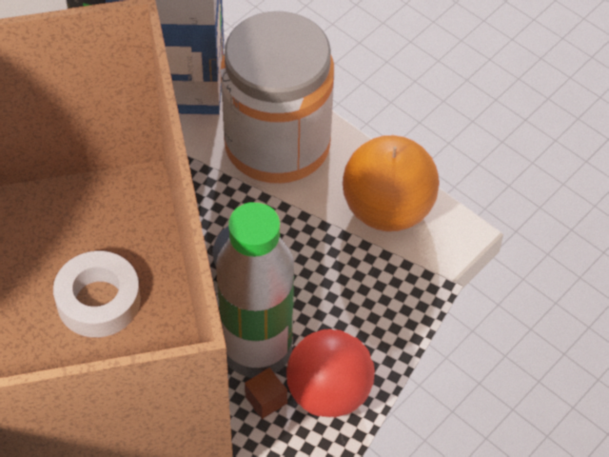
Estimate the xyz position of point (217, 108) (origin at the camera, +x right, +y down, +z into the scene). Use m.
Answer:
(-0.065, -0.090, 1.063)

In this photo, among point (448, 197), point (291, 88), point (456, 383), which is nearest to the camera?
point (291, 88)

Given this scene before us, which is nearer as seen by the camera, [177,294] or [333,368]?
[333,368]

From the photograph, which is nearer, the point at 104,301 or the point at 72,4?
the point at 104,301

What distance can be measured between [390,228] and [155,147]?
0.597 feet

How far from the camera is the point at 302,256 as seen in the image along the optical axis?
999mm

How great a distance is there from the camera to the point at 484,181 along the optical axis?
84.30 inches

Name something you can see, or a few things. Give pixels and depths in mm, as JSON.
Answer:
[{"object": "block", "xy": [265, 393], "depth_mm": 917}, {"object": "ball", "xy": [330, 373], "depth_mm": 888}]

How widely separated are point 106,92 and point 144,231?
0.105 meters

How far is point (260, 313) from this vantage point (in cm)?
87.5

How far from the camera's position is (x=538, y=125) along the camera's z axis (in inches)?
86.71

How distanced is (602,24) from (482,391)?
2.350ft

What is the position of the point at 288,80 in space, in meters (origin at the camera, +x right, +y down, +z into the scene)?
(-0.011, -0.099, 0.950)

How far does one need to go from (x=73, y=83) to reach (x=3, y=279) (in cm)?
14.7

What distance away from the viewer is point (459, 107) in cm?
222.0

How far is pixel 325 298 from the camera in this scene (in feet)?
3.217

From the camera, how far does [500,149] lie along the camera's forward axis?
85.65 inches

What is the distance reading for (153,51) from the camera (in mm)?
925
